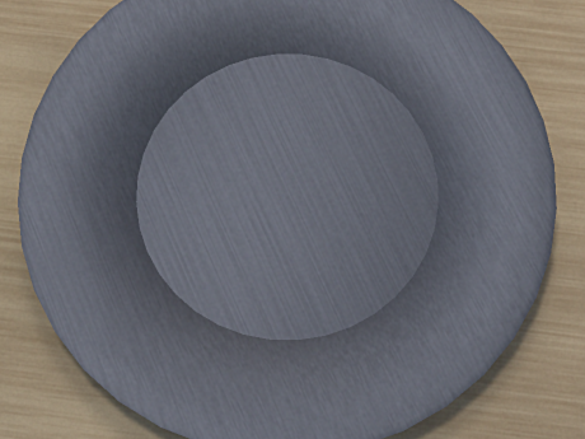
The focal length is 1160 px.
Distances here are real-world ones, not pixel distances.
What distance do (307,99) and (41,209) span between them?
12.6 cm

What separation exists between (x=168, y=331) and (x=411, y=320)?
0.332 ft

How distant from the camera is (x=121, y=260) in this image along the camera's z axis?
49.1 cm

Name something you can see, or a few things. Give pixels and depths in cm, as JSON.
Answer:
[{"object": "plate", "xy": [286, 200], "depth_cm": 50.2}]

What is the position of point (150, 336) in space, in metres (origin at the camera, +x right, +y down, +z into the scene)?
(-0.059, 0.048, 0.478)

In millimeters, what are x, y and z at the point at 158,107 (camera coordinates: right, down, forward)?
(-60, -50, 514)

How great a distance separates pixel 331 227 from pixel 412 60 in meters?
0.085

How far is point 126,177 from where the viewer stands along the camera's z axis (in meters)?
0.504

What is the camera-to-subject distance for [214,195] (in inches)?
19.81

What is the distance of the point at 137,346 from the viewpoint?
0.476 metres

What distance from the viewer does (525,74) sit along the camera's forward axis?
0.523 meters

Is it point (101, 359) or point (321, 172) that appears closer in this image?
point (101, 359)

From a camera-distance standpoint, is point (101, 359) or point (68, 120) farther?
point (68, 120)

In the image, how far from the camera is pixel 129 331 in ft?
1.568

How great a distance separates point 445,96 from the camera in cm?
51.0

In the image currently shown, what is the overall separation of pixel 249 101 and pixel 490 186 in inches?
4.44

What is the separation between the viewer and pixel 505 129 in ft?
1.645
